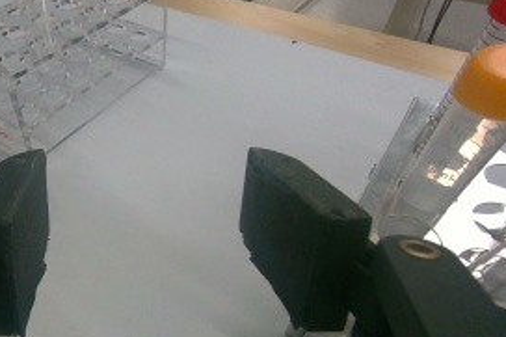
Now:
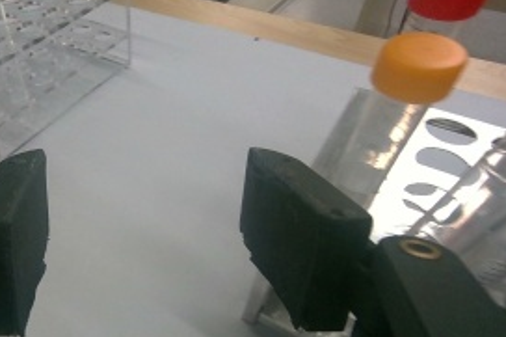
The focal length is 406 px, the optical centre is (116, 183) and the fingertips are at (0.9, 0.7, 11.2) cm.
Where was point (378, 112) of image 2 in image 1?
[450, 126]
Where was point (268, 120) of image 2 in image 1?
[308, 126]
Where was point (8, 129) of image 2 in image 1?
[43, 129]
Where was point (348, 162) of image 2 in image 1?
[414, 179]
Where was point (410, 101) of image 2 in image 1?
[494, 117]
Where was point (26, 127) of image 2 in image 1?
[61, 128]
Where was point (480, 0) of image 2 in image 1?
out of view
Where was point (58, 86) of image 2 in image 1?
[93, 87]
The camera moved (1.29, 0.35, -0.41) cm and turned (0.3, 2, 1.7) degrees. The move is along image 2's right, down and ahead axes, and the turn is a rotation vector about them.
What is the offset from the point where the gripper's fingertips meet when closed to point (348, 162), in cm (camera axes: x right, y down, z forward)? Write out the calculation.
Match in image 1: (414, 179)
Lens distortion: small
With the camera's turn undone = (414, 179) rotated by (-0.3, -2, -1.7) degrees = (392, 173)
Disparity in x = 392 - 348 = 44 px
Pixels from centre = 392 - 116 = 276 px
Depth = (focal length · move right - pixels from centre · move ahead) / disparity = (406 · 1.29 - 276 · (-0.41)) / 44 = (523.74 - (-113.16)) / 44 = 636.9 / 44 = 14.5 cm
Right of the camera = (x - centre x) · depth / focal length = (348 - 116) · 14.5 / 406 = 8.3 cm
Down from the camera = (y - centre y) · depth / focal length = (162 - 183) · 14.5 / 406 = -0.8 cm
From the fingertips = (right, down, depth) - fingertips = (8.3, -0.8, 14.5) - (0.9, 0.7, 11.2) = (7.4, -1.5, 3.3) cm
Between the fingers? no
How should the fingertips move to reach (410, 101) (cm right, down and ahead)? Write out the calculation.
Match in image 1: (494, 117)
Lens distortion: small
With the camera's turn undone = (494, 117) rotated by (-0.3, -2, -1.7) degrees = (466, 111)
Disparity in x = 466 - 410 = 56 px
Pixels from centre = 466 - 116 = 350 px
Depth = (focal length · move right - pixels from centre · move ahead) / disparity = (406 · 1.29 - 350 · (-0.41)) / 56 = (523.74 - (-143.5)) / 56 = 667.24 / 56 = 11.9 cm
Right of the camera = (x - centre x) · depth / focal length = (410 - 116) · 11.9 / 406 = 8.6 cm
Down from the camera = (y - centre y) · depth / focal length = (101 - 183) · 11.9 / 406 = -2.4 cm
From the fingertips = (right, down, depth) - fingertips = (8.6, -2.4, 11.9) - (0.9, 0.7, 11.2) = (7.7, -3.1, 0.7) cm
Between the fingers? no
